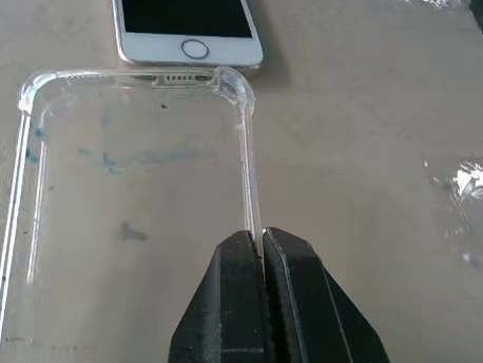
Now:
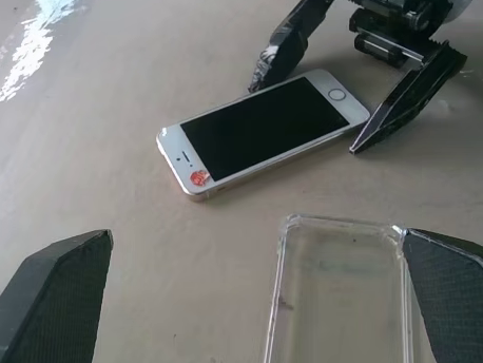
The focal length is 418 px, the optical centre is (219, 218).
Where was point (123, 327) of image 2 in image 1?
out of view
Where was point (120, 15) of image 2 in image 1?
out of view
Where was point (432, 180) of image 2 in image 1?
[307, 65]
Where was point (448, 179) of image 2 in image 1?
[324, 64]
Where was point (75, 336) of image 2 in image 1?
on the gripper
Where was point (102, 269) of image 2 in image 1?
on the gripper
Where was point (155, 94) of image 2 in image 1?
out of view
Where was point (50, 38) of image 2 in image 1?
out of view
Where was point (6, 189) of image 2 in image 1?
out of view
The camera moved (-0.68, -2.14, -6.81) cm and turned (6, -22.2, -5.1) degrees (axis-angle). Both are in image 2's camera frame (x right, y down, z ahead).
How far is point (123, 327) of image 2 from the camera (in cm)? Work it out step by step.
Same point in image 1: out of view, so can't triangulate
Depth ≈ 19.5 cm
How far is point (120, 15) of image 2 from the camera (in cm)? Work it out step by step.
Same point in image 1: out of view, so can't triangulate
Depth ≈ 35.6 cm
